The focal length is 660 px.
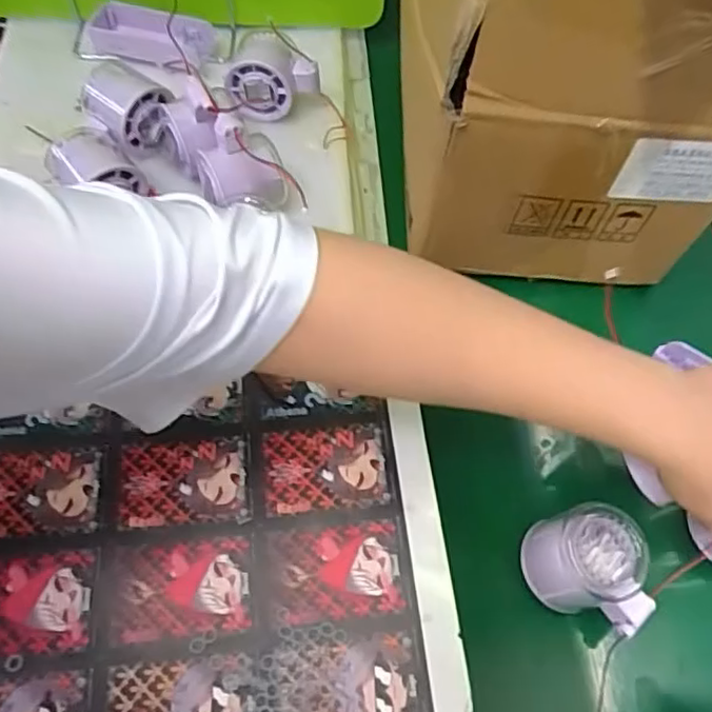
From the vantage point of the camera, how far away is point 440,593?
39.1 centimetres

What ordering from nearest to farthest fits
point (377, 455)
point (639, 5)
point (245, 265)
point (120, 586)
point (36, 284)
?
point (36, 284) < point (245, 265) < point (639, 5) < point (120, 586) < point (377, 455)

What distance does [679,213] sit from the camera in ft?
1.560

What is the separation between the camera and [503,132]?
16.33 inches

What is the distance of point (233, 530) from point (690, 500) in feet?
0.873

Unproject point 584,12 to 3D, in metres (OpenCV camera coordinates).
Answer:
(0.125, -0.188, 0.360)

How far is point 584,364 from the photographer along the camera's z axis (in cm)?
31.6

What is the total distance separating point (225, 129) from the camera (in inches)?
18.96

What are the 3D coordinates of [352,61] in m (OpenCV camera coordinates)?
(-0.004, -0.291, 0.651)

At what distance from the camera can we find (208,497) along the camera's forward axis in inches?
16.62

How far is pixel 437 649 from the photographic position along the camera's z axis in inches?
14.74

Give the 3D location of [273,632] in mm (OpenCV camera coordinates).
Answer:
(-48, 161, 385)

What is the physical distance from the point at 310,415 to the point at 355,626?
0.452 ft

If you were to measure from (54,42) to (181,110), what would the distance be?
19.7 cm

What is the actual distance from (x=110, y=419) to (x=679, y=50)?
41.4cm

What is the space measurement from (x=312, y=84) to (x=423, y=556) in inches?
16.14

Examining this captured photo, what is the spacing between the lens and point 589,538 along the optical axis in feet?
1.306

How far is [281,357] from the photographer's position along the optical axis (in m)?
0.327

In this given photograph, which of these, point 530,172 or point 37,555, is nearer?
point 37,555

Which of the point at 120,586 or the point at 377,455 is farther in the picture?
the point at 377,455

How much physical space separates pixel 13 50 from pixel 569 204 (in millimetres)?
515

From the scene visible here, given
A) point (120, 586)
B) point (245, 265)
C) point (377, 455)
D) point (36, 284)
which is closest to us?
point (36, 284)
